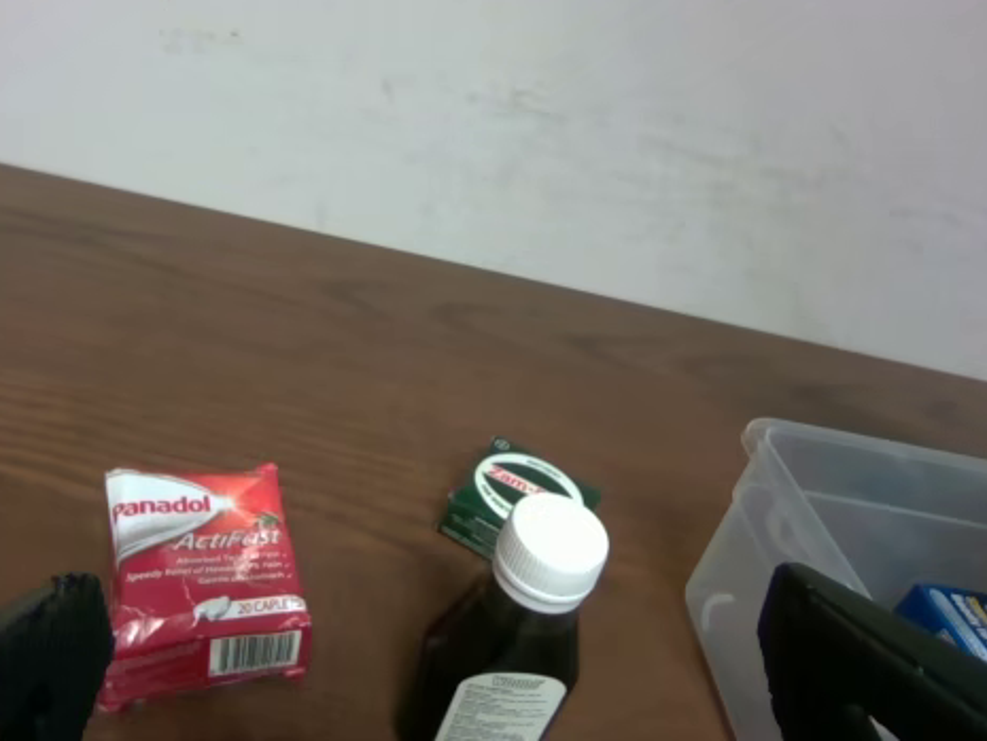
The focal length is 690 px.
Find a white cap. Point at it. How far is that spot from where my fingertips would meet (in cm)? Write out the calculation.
Where the fingertips would meet: pixel (413, 604), depth ≈ 9.5 cm
White cap: pixel (552, 538), depth ≈ 19.5 cm
Ahead = object depth - fingertip depth = 19.5 - 9.5 = 10.0 cm
Right of the fingertips ≈ 3.8 cm
Down from the fingertips ≈ 1.6 cm
Total distance = √(ahead² + right² + down²) = √(10.0² + 3.8² + 1.6²) = 10.8 cm
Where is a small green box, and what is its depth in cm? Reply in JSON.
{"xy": [510, 474], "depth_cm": 34.9}
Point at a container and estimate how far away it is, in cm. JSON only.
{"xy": [892, 514], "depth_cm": 31.3}
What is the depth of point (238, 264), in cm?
52.6
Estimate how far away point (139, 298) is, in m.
0.455
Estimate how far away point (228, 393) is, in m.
0.393
